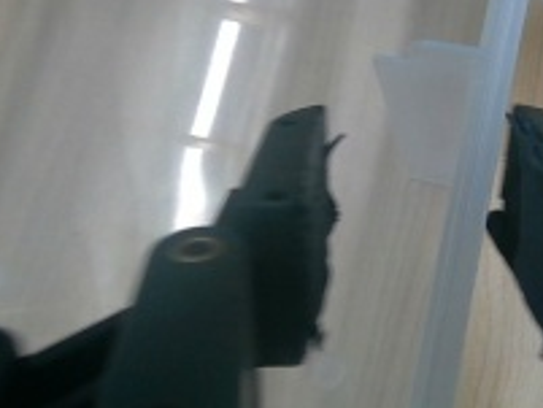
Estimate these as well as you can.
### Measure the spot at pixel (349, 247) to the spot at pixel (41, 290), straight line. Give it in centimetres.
Best guess: 10.9 cm.

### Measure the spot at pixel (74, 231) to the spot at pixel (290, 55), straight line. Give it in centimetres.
Best guess: 9.8 cm.

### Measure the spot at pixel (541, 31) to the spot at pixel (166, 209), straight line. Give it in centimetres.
Best guess: 14.4 cm.

